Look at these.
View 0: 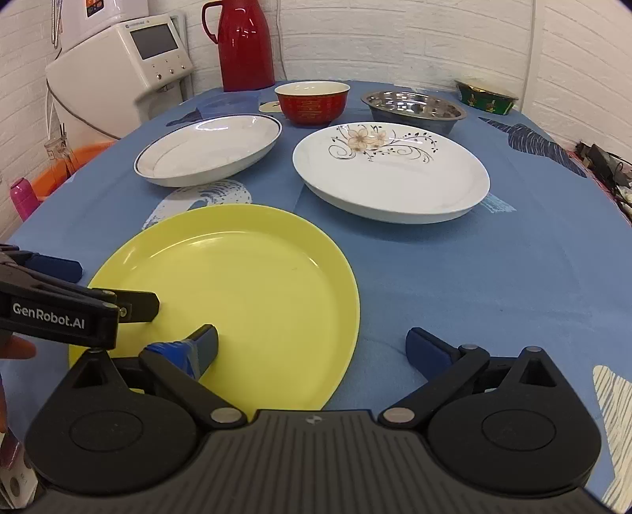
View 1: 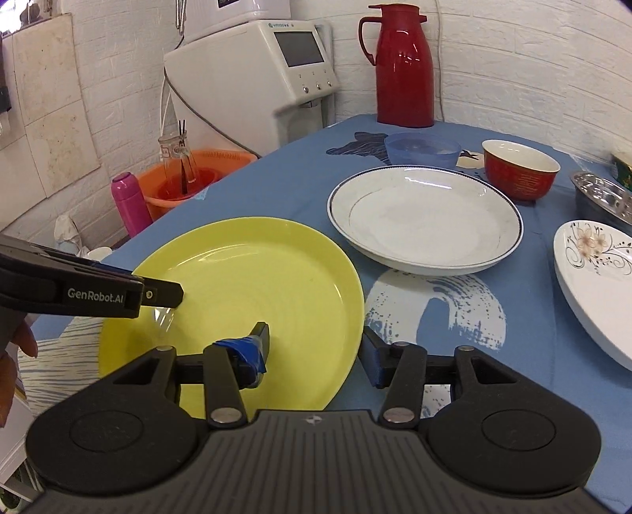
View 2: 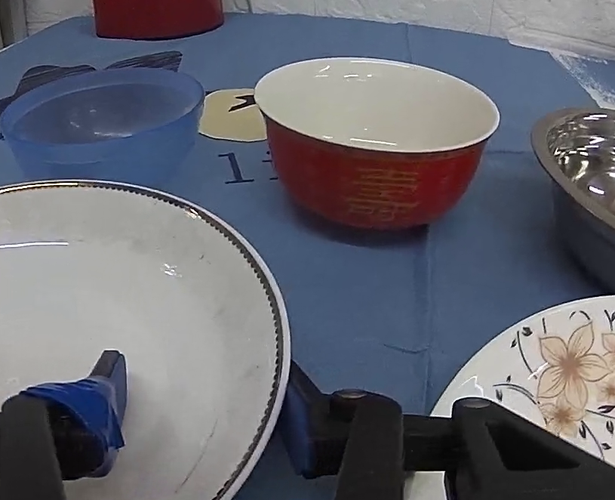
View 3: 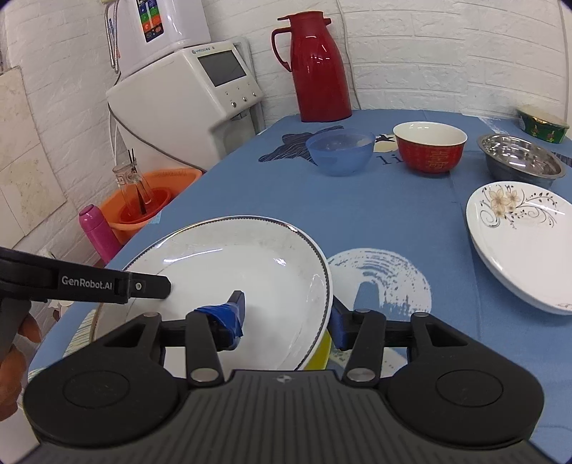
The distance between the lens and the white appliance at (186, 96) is 56.4 cm.
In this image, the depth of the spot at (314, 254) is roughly 15.1 cm.
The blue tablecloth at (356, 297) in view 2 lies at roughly 21.1 cm from the camera.
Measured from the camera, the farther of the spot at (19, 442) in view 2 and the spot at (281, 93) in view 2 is the spot at (281, 93) in view 2.
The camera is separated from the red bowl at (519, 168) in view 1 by 24.6 cm.
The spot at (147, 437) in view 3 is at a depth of 3.4 cm.
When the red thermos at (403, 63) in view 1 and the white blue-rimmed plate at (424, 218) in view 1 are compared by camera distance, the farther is the red thermos.
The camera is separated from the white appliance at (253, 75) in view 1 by 55.5 cm.
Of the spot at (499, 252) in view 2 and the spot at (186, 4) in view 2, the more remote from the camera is the spot at (186, 4) in view 2.
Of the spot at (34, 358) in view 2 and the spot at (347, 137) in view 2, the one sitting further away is the spot at (347, 137) in view 2.
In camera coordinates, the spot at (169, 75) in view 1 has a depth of 66.5 cm.
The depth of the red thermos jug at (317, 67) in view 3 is 53.7 cm.
